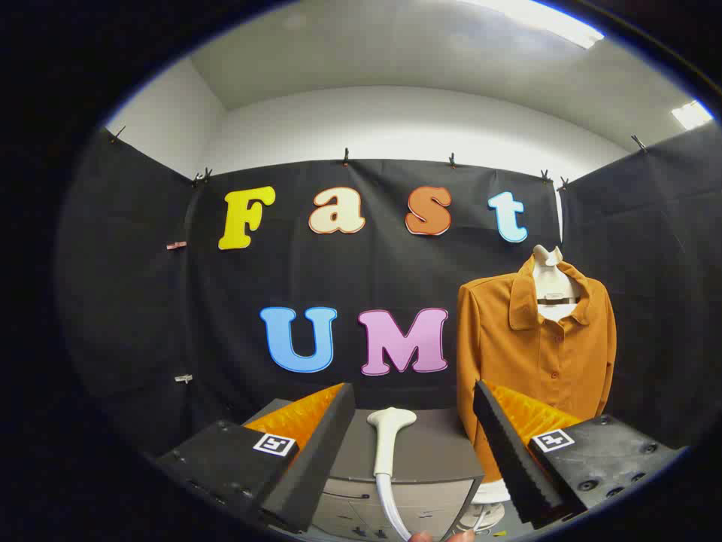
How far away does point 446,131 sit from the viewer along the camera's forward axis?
1059mm

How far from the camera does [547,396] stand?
0.339m

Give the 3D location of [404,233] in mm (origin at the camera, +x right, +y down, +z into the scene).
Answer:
(175, -175, 983)

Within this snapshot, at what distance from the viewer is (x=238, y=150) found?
1.109 m

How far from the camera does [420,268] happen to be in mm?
964

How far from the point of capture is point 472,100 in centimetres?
108.4

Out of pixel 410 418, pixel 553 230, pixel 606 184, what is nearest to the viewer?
pixel 410 418

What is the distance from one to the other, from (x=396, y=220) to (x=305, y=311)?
1.820 feet

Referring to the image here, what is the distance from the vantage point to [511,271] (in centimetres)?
94.6

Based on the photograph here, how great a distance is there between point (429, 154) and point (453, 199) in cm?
30.5

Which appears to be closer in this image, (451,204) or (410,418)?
(410,418)

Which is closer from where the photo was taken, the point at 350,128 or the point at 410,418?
the point at 410,418

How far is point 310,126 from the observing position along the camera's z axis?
1099 millimetres

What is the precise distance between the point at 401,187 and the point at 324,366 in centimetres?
91.5

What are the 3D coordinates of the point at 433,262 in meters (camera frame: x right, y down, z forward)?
(0.291, -0.042, 0.966)

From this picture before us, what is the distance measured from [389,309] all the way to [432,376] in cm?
36.9

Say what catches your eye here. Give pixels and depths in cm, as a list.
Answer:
- shirt (537, 354): 37.0 cm
- cabinet (408, 458): 34.5 cm

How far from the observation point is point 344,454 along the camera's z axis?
377mm
